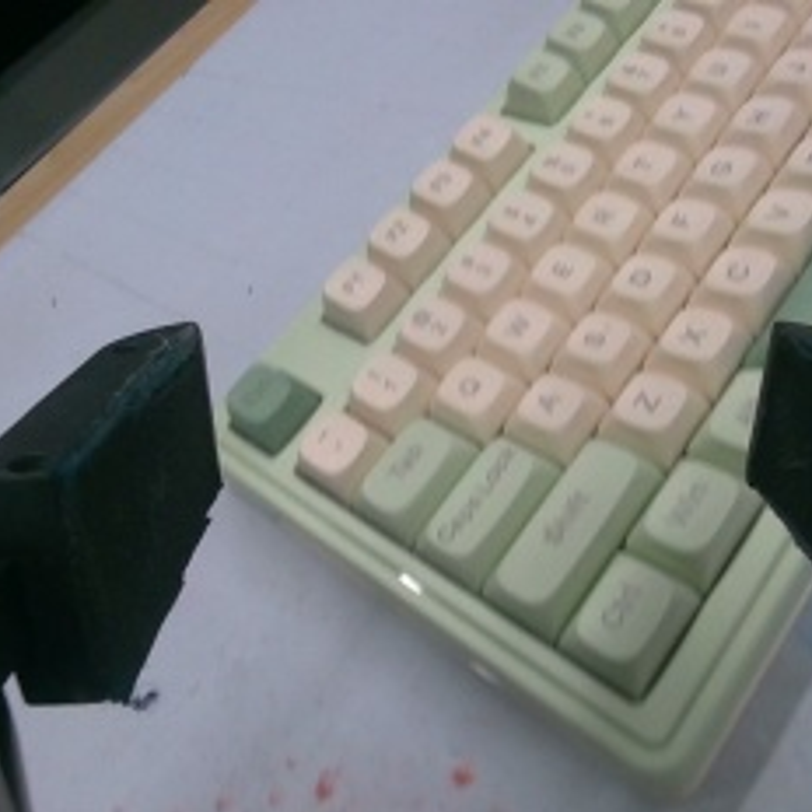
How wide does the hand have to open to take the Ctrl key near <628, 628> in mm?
17 mm.
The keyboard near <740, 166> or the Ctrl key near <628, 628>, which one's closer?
The Ctrl key.
